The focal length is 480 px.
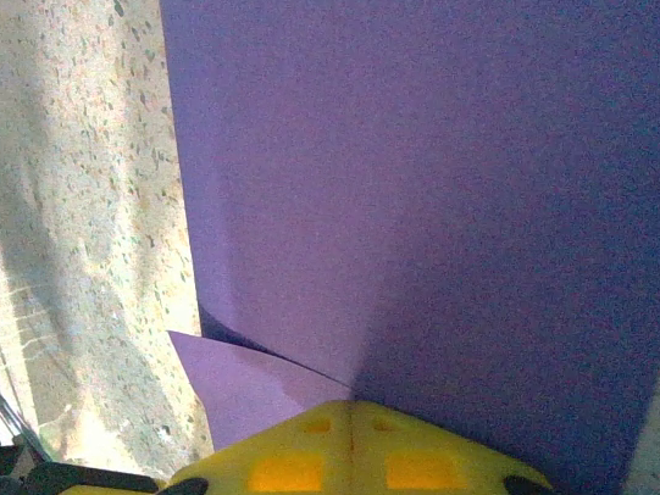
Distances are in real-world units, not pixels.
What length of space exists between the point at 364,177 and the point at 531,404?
4.2 cm

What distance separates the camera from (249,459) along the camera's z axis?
69 millimetres

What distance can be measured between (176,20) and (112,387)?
0.16m

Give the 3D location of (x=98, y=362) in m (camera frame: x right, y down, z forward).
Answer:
(-0.103, 0.051, 0.214)

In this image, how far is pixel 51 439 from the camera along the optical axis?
353 mm

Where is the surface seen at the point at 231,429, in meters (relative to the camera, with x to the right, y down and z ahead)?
(-0.028, 0.051, 0.134)

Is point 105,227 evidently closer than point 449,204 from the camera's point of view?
No

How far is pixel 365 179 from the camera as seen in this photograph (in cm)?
7.7

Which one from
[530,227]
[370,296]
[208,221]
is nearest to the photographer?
[530,227]

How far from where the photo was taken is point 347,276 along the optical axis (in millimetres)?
85

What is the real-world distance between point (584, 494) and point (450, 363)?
0.03 meters

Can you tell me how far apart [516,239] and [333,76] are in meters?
0.04

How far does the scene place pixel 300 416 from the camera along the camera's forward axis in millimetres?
83

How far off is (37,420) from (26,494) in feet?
0.90

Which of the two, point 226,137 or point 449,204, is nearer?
point 449,204

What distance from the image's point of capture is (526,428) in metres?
0.07

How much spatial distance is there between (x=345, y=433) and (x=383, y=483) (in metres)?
0.01

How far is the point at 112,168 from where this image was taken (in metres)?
0.15

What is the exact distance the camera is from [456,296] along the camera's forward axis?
7.0 cm

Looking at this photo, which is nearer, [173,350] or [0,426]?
[173,350]

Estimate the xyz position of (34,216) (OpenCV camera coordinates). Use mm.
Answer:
(-136, -14, 223)

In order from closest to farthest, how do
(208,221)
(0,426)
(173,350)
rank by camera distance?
(208,221) < (173,350) < (0,426)

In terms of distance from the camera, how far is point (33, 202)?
0.719ft
